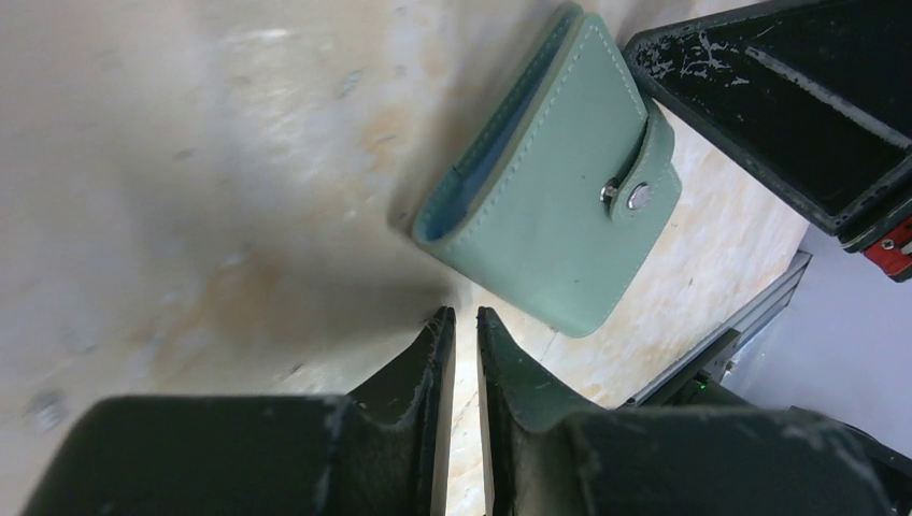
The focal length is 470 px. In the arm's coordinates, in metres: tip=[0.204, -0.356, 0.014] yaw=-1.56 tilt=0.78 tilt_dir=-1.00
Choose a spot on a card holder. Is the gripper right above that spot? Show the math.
Card holder: pixel (545, 212)
Where the gripper would land: (450, 309)
Error right in the picture ≈ 0.018 m
Error up in the picture ≈ 0.037 m
Picture right, in the arm's axes = (cos(yaw), sin(yaw)) = (cos(-1.56), sin(-1.56)) = (0.011, -1.000)
Picture up, in the arm's axes = (-sin(yaw), cos(yaw)) = (1.000, 0.011)
Move = error right · picture right + error up · picture up = 0.018 · (0.011, -1.000) + 0.037 · (1.000, 0.011) = (0.037, -0.018) m
New position = tip + move = (0.204, -0.356) + (0.037, -0.018) = (0.241, -0.374) m
Distance to move = √(0.037² + (-0.018)²) = 0.041 m
Lined up (within 0.02 m)? 0.041 ≥ 0.02, so no
